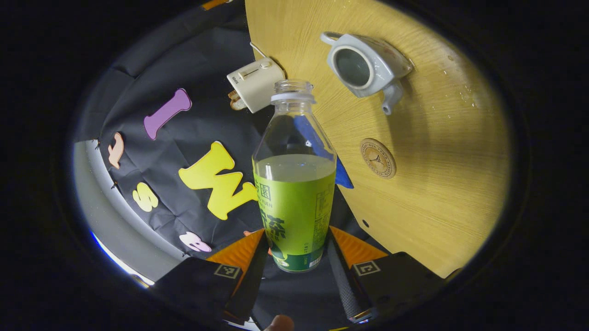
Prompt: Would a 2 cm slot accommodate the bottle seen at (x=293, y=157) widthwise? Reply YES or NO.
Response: NO.

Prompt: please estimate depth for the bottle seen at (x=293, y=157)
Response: Depth: 3 in.

